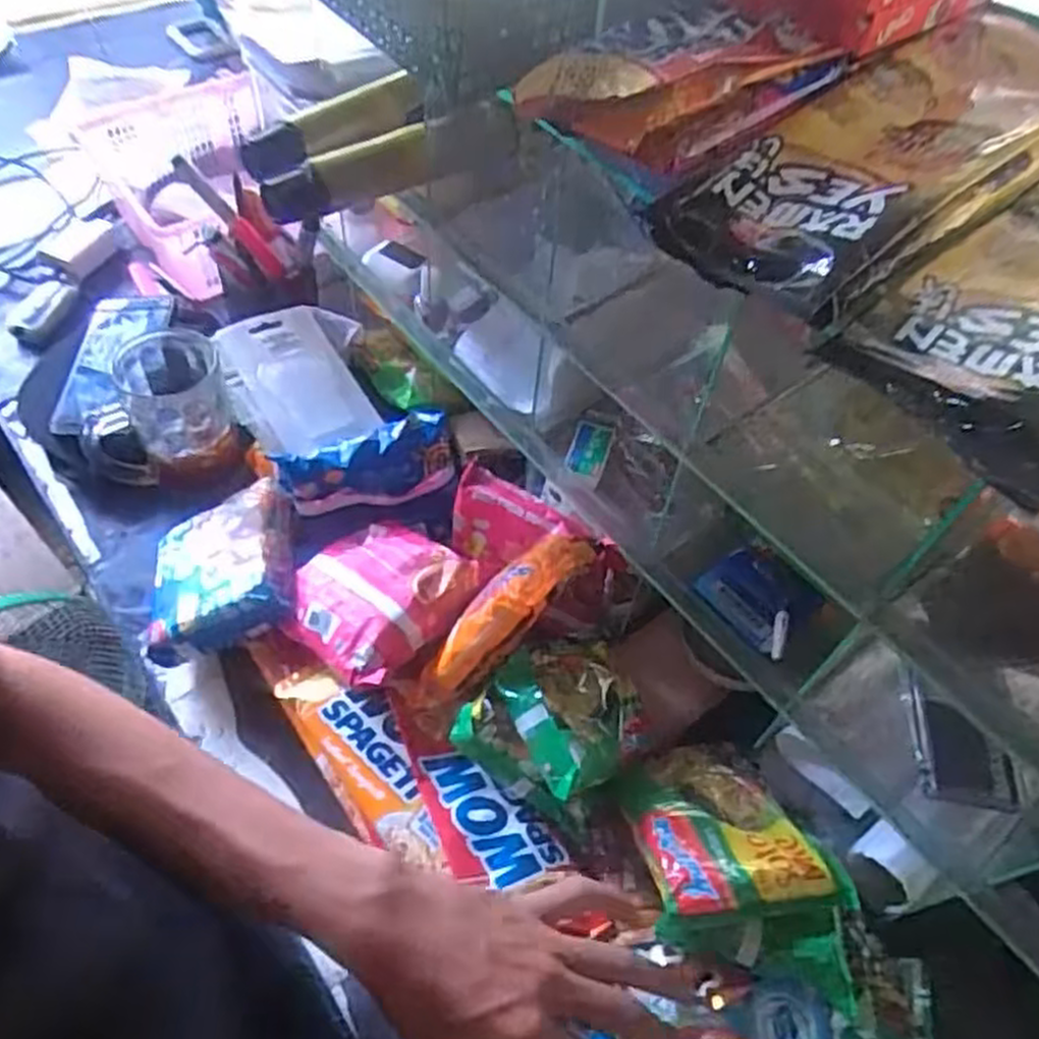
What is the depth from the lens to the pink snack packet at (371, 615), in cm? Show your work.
Edges: (428, 537), (321, 662)
Actual size across the view ~ 11.7 cm
Size in pixels = sqrt((428 - 321)**2 + (662 - 537)**2) = 165 px
Focal length ~ 800 px
Distance = focal length * actual size / size in pixels = 800 * 11.7 / 165 = 56.7 cm
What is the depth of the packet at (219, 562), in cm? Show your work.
Edges: (275, 480), (153, 662)
Actual size across the view ~ 16.6 cm
Size in pixels = sqrt((275 - 153)**2 + (662 - 480)**2) = 219 px
Distance = focal length * actual size / size in pixels = 800 * 16.6 / 219 = 60.6 cm
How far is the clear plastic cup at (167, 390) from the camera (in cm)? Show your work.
Edges: (156, 331), (193, 468)
Actual size across the view ~ 11.7 cm
Size in pixels = sqrt((193 - 156)**2 + (468 - 331)**2) = 142 px
Distance = focal length * actual size / size in pixels = 800 * 11.7 / 142 = 65.9 cm
